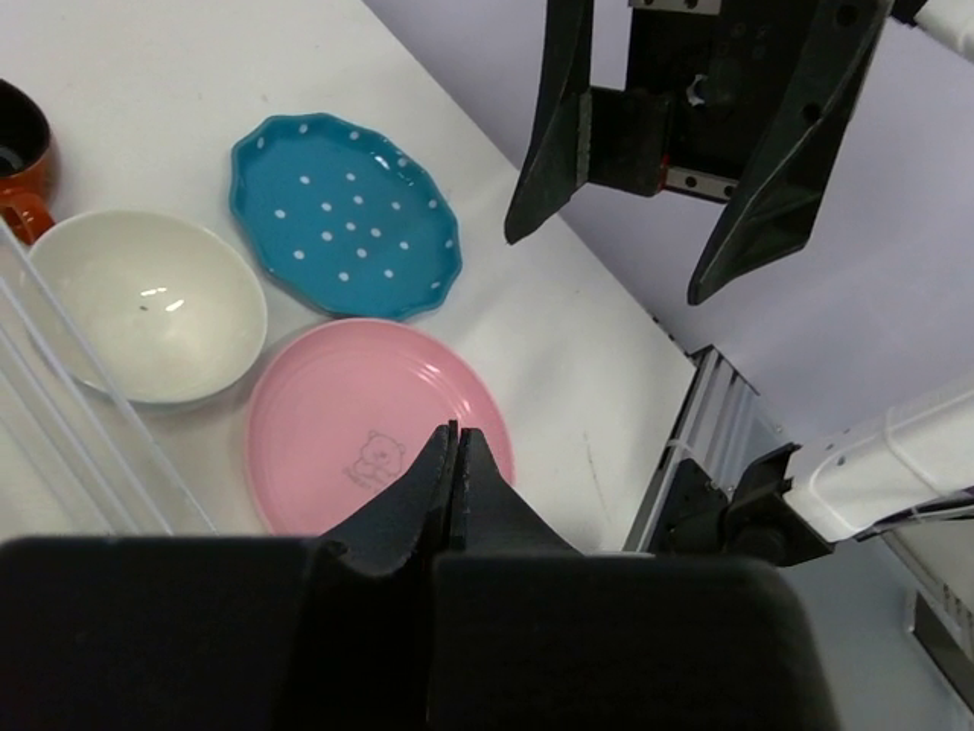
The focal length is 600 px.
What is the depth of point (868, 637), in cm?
68.1
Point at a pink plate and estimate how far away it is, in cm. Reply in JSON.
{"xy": [346, 407], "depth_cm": 41.9}
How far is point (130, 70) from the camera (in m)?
0.438
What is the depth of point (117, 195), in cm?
39.4
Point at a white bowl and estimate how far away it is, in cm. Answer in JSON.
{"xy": [168, 303], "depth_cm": 37.0}
